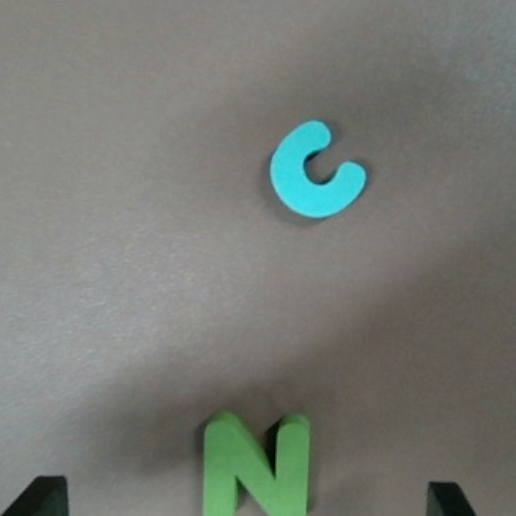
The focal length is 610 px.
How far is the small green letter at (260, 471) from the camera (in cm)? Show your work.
Real size ≈ 2.9 cm
Edge pixels: (205, 470), (307, 473)
Size in the image = sqrt((307 - 205)^2 + (473 - 470)^2) = 102 px
Depth = focal length * real size / size in the image = 610 * 2.9 / 102 = 17.3 cm
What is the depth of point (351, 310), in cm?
17.5
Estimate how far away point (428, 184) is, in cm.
17.1
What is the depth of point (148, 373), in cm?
17.8
